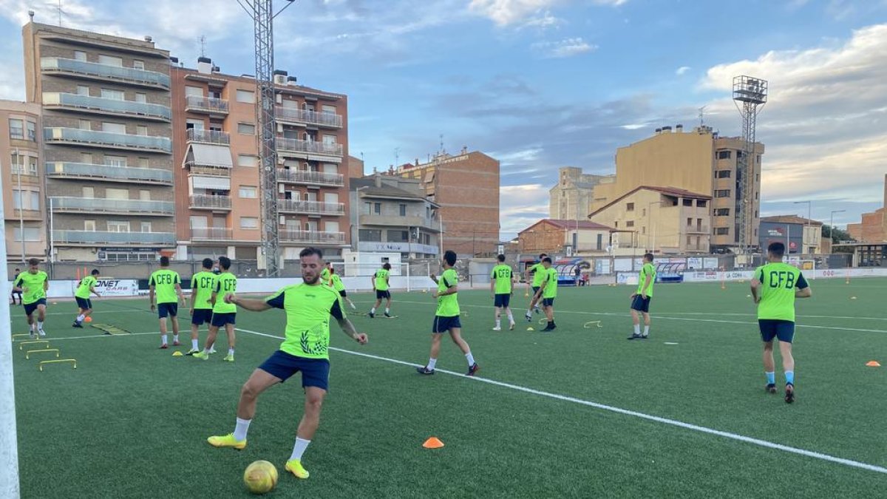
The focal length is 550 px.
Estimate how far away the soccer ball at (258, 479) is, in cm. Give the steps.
Endpoints: (243, 477), (278, 477)
Physical size ≈ 28.3 cm
Apparent size = 278 − 243 = 35 px
Depth = focal length × physical size ÷ apparent size = 550 × 28.3 ÷ 35 = 444.7 cm
